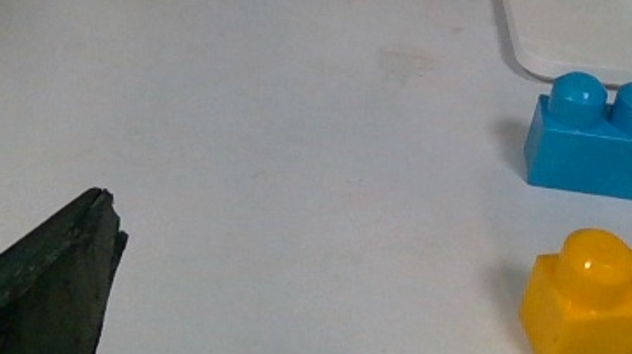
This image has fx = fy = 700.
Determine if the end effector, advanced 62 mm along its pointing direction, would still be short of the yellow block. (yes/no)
yes
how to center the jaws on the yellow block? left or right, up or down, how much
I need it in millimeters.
91 to the right / 133 down
